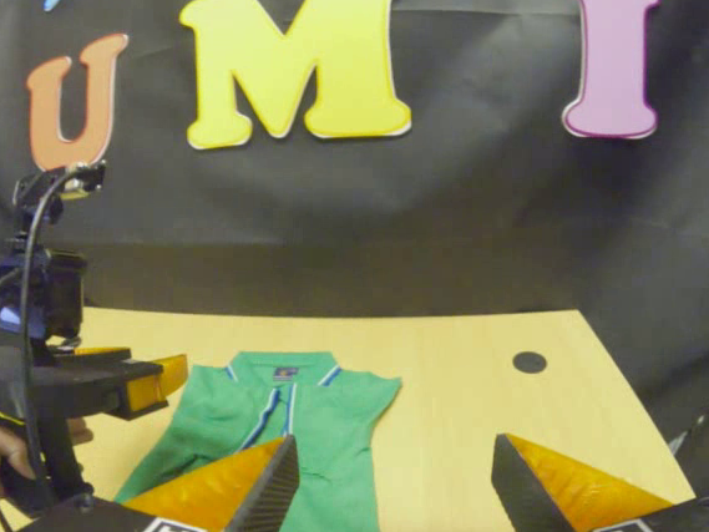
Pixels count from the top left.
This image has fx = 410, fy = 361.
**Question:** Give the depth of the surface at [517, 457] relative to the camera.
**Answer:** 11.4 cm

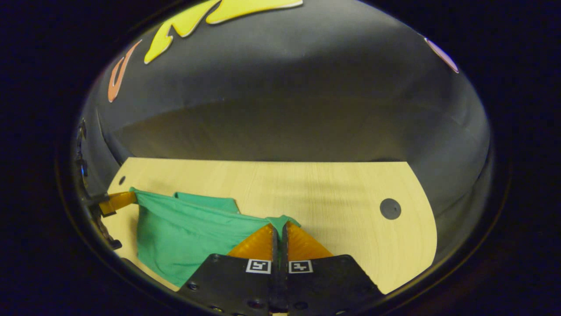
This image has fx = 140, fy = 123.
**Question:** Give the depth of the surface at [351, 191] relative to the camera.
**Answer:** 24.5 cm

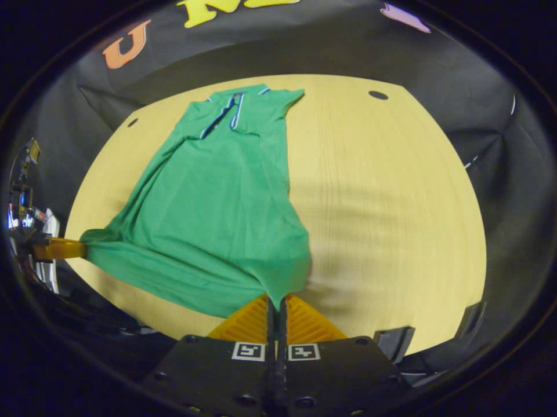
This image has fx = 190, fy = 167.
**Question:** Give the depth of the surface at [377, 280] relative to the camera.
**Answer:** 18.3 cm

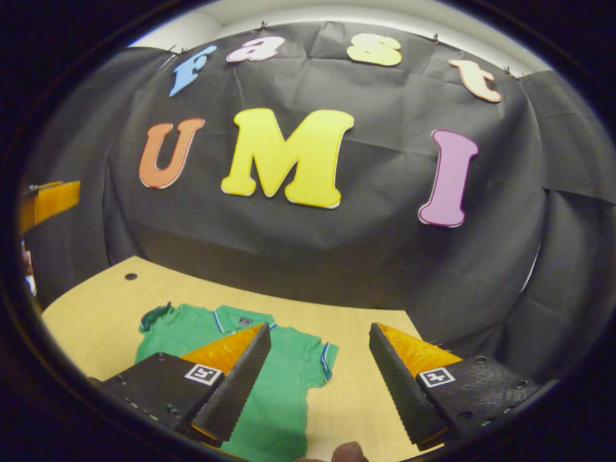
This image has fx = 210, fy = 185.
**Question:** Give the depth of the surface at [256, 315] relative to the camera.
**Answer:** 51.9 cm

